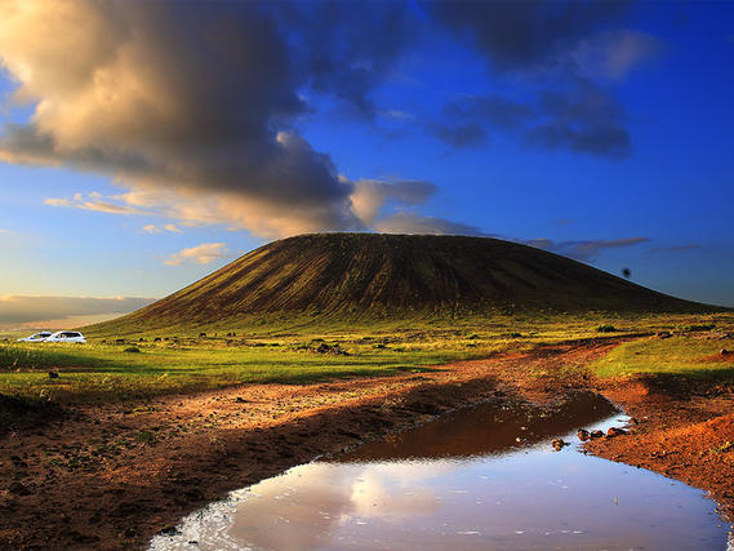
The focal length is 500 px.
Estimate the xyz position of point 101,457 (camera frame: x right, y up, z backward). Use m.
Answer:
(-7.61, -5.23, -14.61)

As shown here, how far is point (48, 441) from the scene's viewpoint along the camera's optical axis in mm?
16094

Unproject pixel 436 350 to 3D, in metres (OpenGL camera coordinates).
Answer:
(8.22, -8.84, -58.64)

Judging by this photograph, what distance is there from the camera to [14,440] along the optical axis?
624 inches

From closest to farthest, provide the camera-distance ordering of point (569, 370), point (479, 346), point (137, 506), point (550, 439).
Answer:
point (137, 506) < point (550, 439) < point (569, 370) < point (479, 346)

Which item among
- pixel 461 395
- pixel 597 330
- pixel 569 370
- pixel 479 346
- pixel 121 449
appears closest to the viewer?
pixel 121 449

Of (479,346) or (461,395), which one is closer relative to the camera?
(461,395)

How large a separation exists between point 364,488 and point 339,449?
4.25 metres

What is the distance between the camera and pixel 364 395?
2602 cm

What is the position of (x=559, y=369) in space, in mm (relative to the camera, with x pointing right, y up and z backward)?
(15415, -7582, -39701)

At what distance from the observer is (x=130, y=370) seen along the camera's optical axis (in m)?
33.4

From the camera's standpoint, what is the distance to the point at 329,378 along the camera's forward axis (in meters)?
34.1

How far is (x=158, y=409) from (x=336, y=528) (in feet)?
46.0

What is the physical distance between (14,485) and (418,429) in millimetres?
13520

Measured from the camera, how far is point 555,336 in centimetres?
7022

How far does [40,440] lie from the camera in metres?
16.2

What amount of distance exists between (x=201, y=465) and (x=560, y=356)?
42751 mm

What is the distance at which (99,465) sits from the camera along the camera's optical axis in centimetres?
1392

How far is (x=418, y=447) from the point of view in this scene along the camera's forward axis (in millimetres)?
17525

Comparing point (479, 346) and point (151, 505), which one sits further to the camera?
point (479, 346)

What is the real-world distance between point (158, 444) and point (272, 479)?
4.48 m

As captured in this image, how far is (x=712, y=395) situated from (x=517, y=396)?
9967 millimetres

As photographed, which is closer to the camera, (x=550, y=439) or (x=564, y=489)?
(x=564, y=489)
